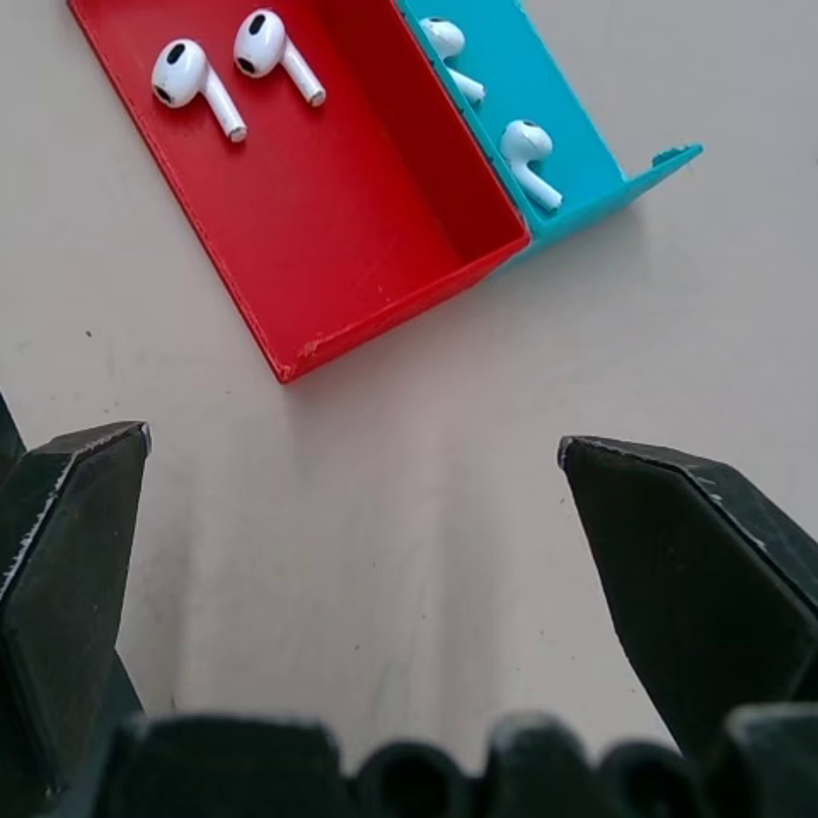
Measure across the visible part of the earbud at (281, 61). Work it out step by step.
True size ≈ 1.5 cm
Endpoints: (257, 77), (299, 51)
Size in pixels = √((299 − 257)² + (77 − 51)²) = 49 px
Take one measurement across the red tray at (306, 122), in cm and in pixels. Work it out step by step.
True size ≈ 7.9 cm
Endpoints: (176, 195), (424, 57)
Size in pixels = √((424 − 176)² + (195 − 57)²) = 284 px
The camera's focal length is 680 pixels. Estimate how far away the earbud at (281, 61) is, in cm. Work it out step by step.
Depth = focal length × true size / size in pixels = 680 × 1.5 / 49 = 20.8 cm
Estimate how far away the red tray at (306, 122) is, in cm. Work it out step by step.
Depth = focal length × true size / size in pixels = 680 × 7.9 / 284 = 18.9 cm
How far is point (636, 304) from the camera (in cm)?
22.2
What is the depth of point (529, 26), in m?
0.234
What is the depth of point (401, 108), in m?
0.200
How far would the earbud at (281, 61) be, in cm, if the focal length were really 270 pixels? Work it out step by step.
Depth = focal length × true size / size in pixels = 270 × 1.5 / 49 = 8.3 cm
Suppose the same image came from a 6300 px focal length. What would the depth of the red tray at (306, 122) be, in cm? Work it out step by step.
Depth = focal length × true size / size in pixels = 6300 × 7.9 / 284 = 175.2 cm
